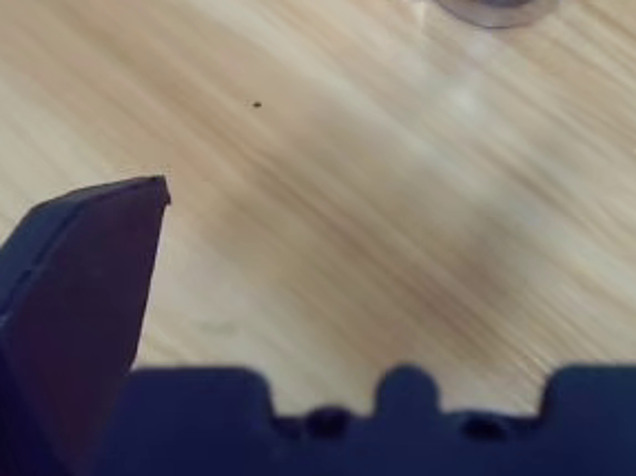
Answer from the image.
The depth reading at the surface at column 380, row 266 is 10.1 inches.
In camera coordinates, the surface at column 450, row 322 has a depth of 9.8 inches.
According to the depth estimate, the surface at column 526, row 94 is 10.4 inches from the camera.
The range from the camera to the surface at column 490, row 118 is 10.4 inches.
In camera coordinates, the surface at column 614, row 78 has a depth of 10.3 inches.
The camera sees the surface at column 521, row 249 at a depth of 9.9 inches.
